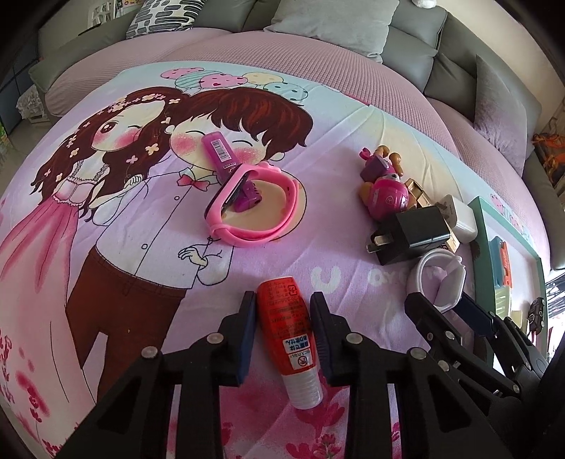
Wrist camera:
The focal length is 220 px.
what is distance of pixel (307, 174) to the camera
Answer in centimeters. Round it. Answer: 17 centimeters.
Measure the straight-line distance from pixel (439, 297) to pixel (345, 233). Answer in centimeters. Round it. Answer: 10 centimeters.
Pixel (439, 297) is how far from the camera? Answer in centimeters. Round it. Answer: 14 centimeters.
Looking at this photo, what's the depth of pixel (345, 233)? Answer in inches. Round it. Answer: 6 inches.
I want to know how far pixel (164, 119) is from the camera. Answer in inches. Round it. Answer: 7 inches.
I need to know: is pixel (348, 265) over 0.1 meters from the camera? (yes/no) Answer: Yes.
